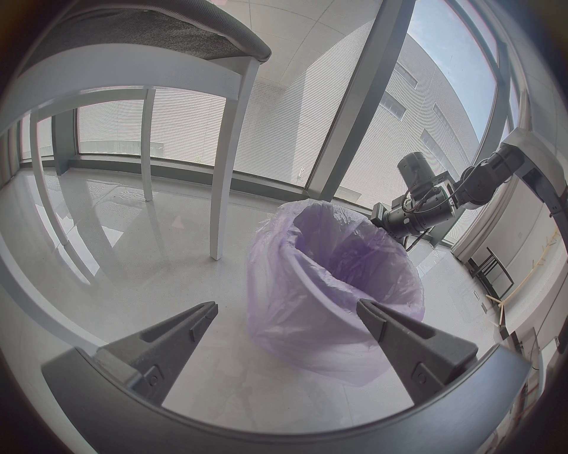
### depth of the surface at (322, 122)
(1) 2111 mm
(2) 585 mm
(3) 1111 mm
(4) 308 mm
2

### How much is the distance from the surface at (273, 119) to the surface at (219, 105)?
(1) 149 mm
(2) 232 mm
2

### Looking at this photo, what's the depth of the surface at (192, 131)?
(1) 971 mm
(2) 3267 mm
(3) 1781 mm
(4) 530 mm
4

